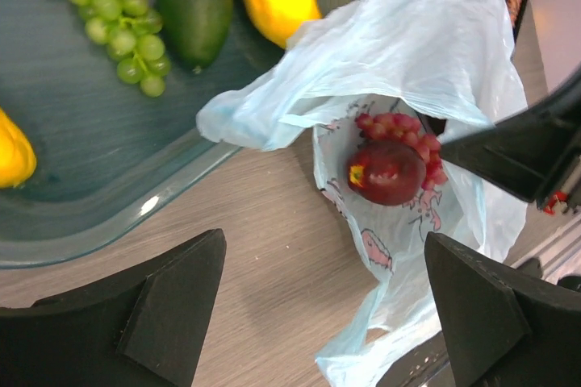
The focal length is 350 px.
Q: At a constant speed, which of the dark red round fruit @ <386, 167> or the yellow fruit @ <10, 151> would the camera reach sooner if heading straight for it?
A: the yellow fruit
Q: To keep clear of the dark green fruit @ <198, 19>, should the operator jog the gripper to the right or left, as seen in the camera image?
A: right
Q: If the picture were rotated 90 degrees to the right, would the yellow fruit @ <10, 151> sit above or below the dark green fruit @ <198, 19>?
A: above
Q: If the gripper moved a little to the left in this view, would it get closer to the yellow fruit @ <10, 151>?
A: yes
Q: If the dark red round fruit @ <386, 167> were pushed directly toward the centre of the photo, which way would it move in the image, left or right?
A: left
Q: If this photo were cut into a left photo and a right photo, which one, left or right, would the dark red round fruit @ <386, 167> mostly fit into?
A: right
